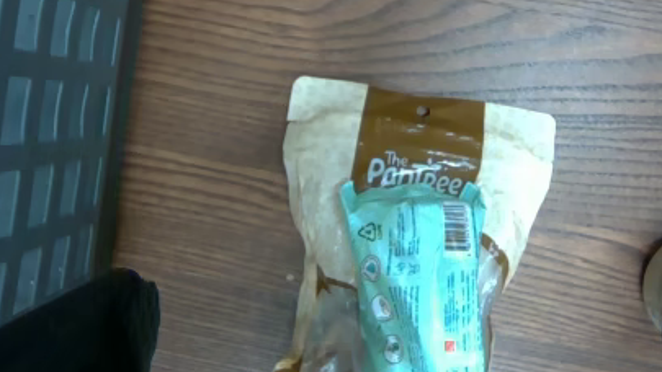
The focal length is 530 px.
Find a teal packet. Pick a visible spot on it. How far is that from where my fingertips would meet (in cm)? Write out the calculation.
Where the fingertips would meet: pixel (400, 301), depth ≈ 9.5 cm
Teal packet: pixel (415, 227), depth ≈ 26.6 cm
Forward = object depth - fingertip depth = 26.6 - 9.5 = 17.1 cm
Right of the fingertips ≈ 0.6 cm
Down from the fingertips ≈ 2.3 cm
Straight-line distance = √(forward² + right² + down²) = √(17.1² + 0.6² + 2.3²) = 17.3 cm
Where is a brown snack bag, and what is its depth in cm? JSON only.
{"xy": [380, 137], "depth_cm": 29.2}
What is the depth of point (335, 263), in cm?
27.4
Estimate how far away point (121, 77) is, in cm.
28.9
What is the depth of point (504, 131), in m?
0.303
